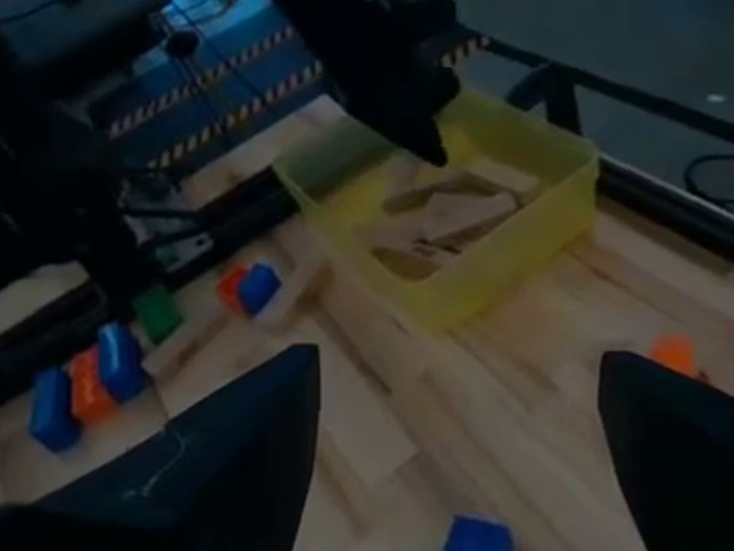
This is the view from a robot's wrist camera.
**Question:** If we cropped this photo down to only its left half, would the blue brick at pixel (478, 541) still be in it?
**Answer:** No

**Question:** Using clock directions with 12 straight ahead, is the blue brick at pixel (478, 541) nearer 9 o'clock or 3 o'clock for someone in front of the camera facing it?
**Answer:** 9 o'clock

